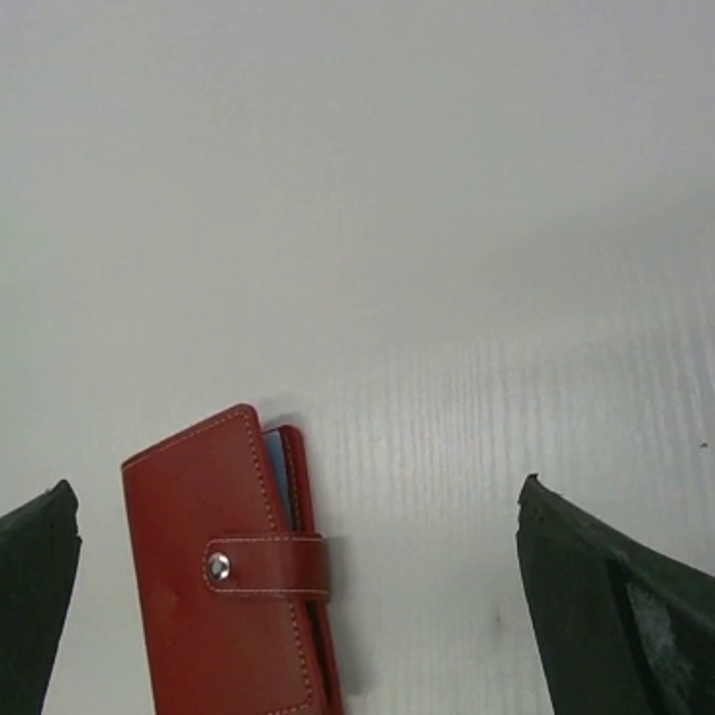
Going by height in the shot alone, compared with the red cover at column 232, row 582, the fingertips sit higher.
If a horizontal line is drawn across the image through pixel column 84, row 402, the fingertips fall below it.
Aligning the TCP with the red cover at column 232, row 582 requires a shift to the left.
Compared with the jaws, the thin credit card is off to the left.
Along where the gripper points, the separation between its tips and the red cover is 4 centimeters.
